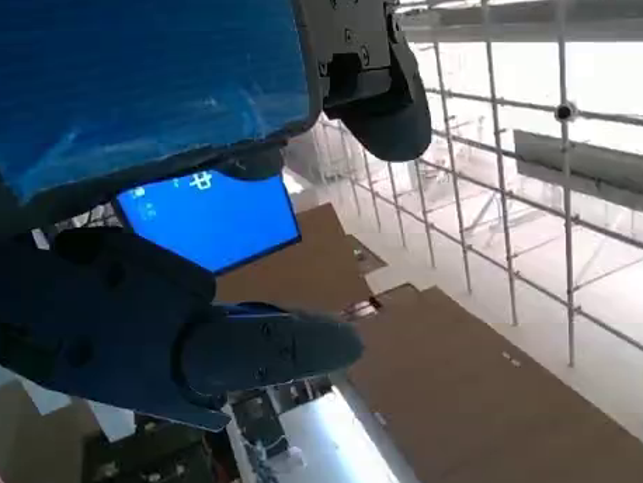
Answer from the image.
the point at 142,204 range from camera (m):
1.18
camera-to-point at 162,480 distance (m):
2.71
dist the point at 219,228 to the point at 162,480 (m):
2.01
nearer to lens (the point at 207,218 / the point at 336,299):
point at 207,218
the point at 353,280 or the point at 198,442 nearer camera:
point at 198,442
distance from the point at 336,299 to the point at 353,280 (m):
0.16
